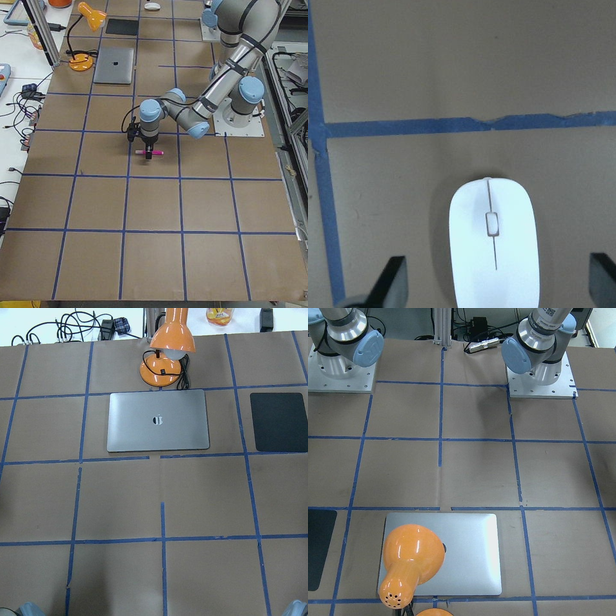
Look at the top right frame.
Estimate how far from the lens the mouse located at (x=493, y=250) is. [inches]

Approx. 7.7 inches

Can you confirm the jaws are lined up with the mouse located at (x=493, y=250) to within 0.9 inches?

Yep

